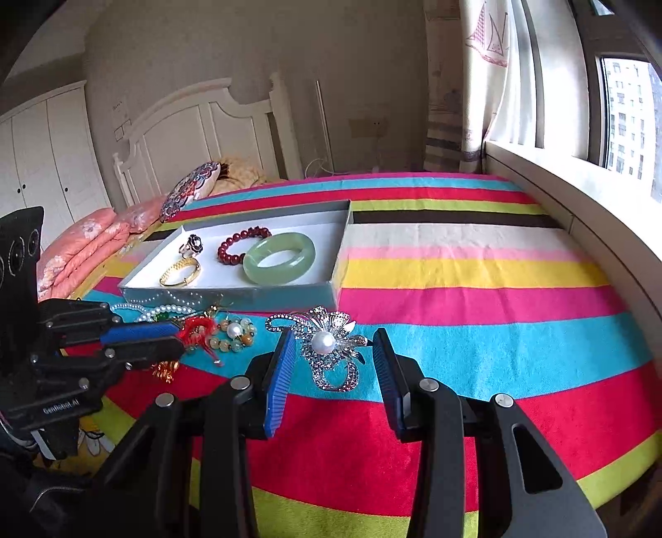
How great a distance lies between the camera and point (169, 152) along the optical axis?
1.233 metres

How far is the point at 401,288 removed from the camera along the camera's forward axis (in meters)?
0.222

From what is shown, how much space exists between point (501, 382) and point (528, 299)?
9.4 centimetres

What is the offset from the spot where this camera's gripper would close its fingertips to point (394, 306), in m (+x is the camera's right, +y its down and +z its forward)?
(0.049, -0.010, 0.075)

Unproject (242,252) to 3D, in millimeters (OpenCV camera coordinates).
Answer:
(-118, -28, 320)

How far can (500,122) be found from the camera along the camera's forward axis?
0.483 meters

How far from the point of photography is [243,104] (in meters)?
1.039

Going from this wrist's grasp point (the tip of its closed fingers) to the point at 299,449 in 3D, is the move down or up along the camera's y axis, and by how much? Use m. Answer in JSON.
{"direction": "down", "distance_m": 0.065}

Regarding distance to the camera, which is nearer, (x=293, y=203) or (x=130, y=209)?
(x=293, y=203)

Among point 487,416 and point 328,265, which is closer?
point 487,416

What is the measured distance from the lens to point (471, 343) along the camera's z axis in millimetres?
160

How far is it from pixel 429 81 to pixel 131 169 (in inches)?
77.46

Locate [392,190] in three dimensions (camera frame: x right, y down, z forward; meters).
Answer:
(0.105, -0.148, 0.430)

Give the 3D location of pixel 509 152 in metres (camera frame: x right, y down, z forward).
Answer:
(0.389, -0.268, 0.417)

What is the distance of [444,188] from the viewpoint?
41.7 cm

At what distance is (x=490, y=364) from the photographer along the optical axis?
0.467 ft

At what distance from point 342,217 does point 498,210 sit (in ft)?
0.788

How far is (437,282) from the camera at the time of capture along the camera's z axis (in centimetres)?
22.0

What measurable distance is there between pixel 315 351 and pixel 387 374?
0.044 metres

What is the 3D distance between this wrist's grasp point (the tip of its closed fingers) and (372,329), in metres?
0.068

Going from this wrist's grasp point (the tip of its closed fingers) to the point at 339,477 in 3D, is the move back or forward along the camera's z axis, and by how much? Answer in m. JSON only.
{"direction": "back", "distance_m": 0.024}

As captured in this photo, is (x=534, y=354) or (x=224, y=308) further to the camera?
(x=224, y=308)

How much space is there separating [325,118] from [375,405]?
117.7cm

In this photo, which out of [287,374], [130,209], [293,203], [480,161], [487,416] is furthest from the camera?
[130,209]

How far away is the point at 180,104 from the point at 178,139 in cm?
22.6

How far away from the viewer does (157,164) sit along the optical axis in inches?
51.10

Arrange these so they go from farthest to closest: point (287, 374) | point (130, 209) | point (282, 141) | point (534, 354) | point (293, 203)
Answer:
point (130, 209) → point (282, 141) → point (293, 203) → point (534, 354) → point (287, 374)
